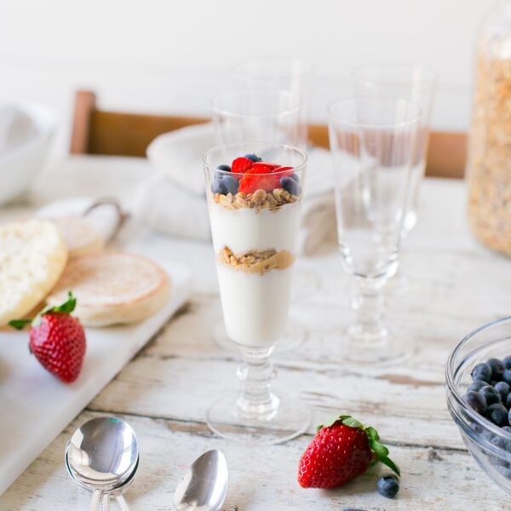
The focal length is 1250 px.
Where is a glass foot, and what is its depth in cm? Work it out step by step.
Location: (259, 423)
Endpoints: (207, 420), (310, 421)
Span in the image = √((310 − 207)² + (421 − 420)²) = 103 px
Real span ≈ 6.2 cm
Depth = focal length × real span / span in the image = 1250 × 6.2 / 103 = 75.2 cm
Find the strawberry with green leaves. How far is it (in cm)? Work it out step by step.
Location: (341, 454)
Endpoints: (298, 472), (379, 438)
Span in the image = √((379 − 298)² + (472 − 438)²) = 88 px
Real span ≈ 4.8 cm
Depth = focal length × real span / span in the image = 1250 × 4.8 / 88 = 68.2 cm
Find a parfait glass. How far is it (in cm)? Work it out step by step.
Location: (255, 283)
Endpoints: (255, 142), (257, 441)
Span in the image = √((257 − 255)² + (441 − 142)²) = 299 px
Real span ≈ 17.4 cm
Depth = focal length × real span / span in the image = 1250 × 17.4 / 299 = 72.7 cm
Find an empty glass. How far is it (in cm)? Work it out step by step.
Location: (372, 210)
Endpoints: (370, 361), (372, 98)
Span in the image = √((372 − 370)² + (361 − 98)²) = 263 px
Real span ≈ 17.7 cm
Depth = focal length × real span / span in the image = 1250 × 17.7 / 263 = 84.1 cm
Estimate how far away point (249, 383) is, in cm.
76.9
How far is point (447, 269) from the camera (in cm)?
93.9
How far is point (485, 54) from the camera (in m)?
0.895
